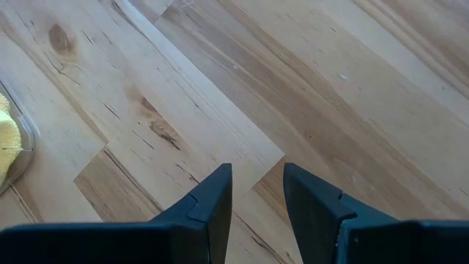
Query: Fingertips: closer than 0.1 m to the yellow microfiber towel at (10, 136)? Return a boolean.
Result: false
